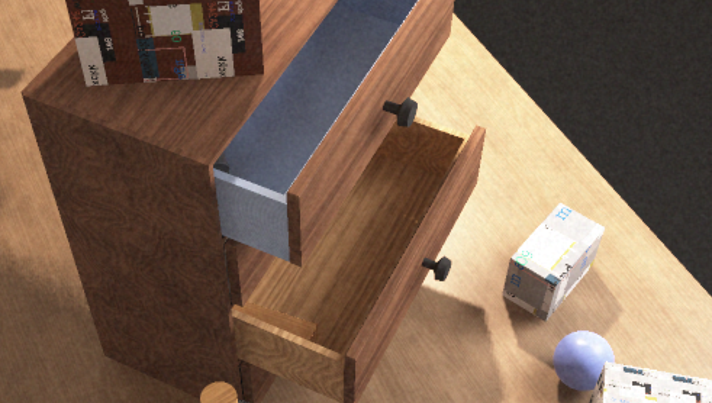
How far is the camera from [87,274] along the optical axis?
109.7 cm

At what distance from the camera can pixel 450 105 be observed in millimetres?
1513

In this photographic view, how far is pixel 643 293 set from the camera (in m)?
1.305

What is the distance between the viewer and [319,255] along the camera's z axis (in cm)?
119.0

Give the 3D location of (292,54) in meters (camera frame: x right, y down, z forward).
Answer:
(-0.057, -0.132, 0.946)

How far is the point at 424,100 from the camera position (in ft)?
4.980

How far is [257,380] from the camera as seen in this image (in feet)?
3.752

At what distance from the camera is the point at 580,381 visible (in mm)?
1174

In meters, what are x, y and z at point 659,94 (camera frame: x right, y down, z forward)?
(0.778, -0.273, 2.749)

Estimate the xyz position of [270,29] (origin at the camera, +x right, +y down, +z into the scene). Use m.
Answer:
(-0.079, -0.157, 0.967)

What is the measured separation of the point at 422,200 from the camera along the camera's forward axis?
124.6 cm

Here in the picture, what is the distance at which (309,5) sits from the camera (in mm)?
990
